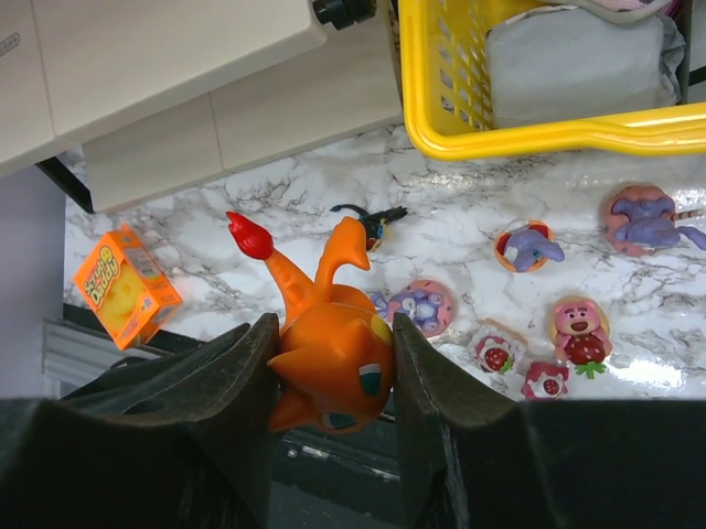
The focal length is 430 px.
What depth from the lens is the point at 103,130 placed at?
1.096 feet

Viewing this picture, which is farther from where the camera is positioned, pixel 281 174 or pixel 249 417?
pixel 281 174

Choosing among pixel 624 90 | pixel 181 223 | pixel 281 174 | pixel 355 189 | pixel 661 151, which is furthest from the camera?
pixel 181 223

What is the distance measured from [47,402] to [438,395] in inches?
2.39

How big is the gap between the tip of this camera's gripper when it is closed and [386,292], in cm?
34.9

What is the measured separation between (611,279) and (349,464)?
36.2 cm

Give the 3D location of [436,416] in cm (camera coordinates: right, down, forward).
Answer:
(1.2, 2.2, 6.4)

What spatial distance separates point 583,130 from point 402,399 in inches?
6.54

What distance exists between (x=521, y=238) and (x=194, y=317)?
44.0 cm

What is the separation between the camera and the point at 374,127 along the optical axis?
1.545 feet

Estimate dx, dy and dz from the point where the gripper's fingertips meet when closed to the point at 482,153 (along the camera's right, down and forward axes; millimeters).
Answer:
(69, -76, 67)

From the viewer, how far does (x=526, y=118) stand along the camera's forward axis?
1.077 ft

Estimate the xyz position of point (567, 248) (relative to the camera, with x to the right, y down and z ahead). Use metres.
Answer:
(0.209, -0.018, 0.425)

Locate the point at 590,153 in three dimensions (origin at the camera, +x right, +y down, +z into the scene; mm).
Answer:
(224, -108, 410)

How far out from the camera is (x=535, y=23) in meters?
0.33

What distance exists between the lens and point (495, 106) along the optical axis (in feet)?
1.10

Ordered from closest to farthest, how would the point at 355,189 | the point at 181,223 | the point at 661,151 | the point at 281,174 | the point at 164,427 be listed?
1. the point at 164,427
2. the point at 661,151
3. the point at 355,189
4. the point at 281,174
5. the point at 181,223

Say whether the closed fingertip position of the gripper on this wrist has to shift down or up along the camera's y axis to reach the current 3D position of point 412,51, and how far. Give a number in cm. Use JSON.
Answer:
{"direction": "up", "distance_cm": 13.1}

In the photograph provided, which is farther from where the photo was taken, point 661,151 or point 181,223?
point 181,223

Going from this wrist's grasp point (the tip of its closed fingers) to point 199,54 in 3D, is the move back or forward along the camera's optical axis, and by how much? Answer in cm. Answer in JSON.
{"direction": "forward", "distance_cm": 13.3}

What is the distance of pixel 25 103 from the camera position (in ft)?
1.13

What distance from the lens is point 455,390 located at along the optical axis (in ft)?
0.27

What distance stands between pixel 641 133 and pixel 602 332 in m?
0.25

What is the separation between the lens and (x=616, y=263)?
0.41 meters

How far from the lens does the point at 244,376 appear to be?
0.297ft

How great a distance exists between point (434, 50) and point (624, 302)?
31.6 centimetres
